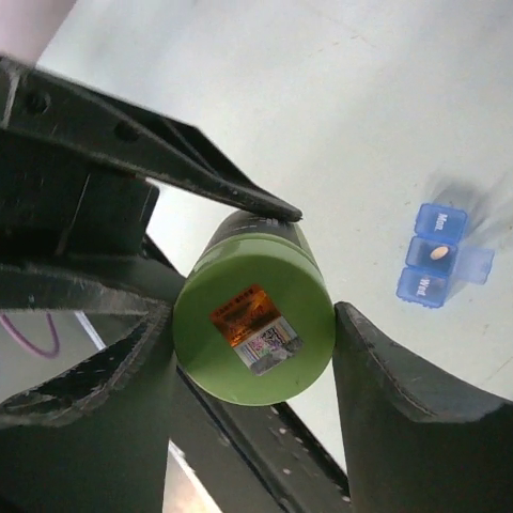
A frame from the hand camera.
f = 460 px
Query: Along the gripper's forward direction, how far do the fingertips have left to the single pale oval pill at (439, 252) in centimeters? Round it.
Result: about 17 cm
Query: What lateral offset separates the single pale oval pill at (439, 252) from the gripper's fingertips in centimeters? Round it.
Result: right: 15 cm
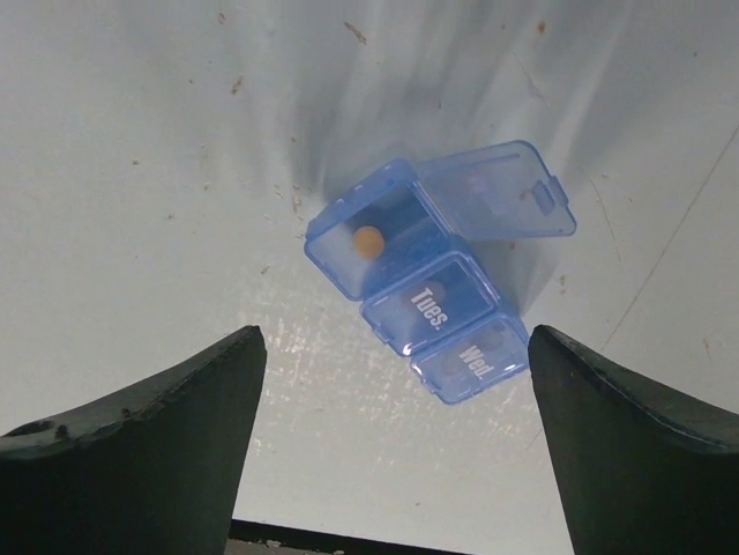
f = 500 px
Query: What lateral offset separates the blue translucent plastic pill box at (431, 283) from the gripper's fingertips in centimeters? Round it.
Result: right: 1 cm
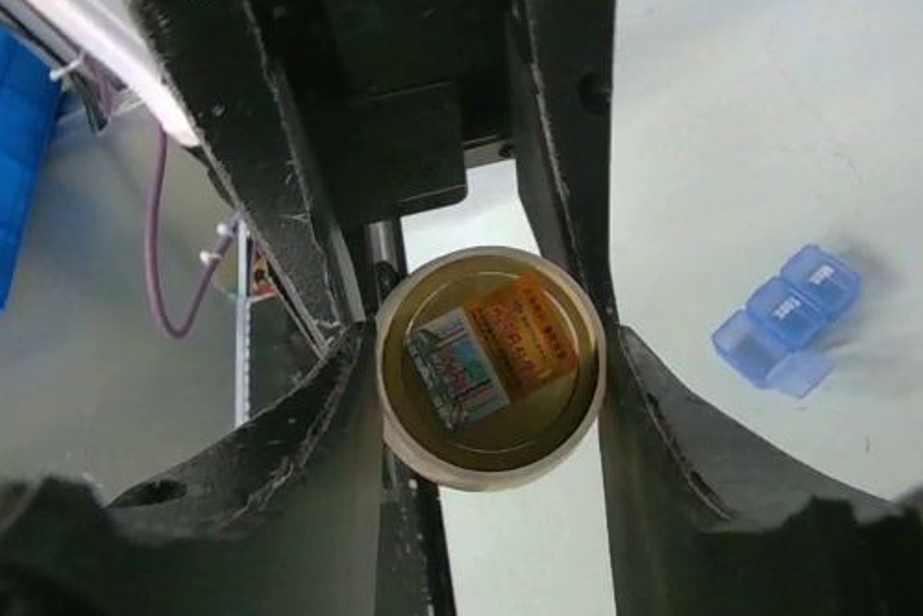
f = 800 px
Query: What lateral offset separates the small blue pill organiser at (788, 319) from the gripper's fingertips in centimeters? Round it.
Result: right: 16 cm
